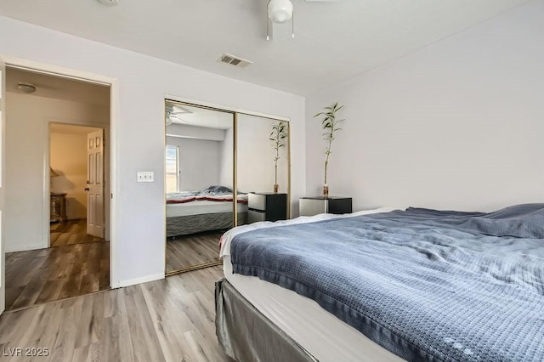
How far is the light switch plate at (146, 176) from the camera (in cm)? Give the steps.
Endpoints: (137, 177), (154, 177)
True size: about 18.7 cm
Size in the image = 154 - 137 = 17 px
Focal length: about 240 px
Depth = focal length * true size / size in the image = 240 * 18.7 / 17 = 264.0 cm
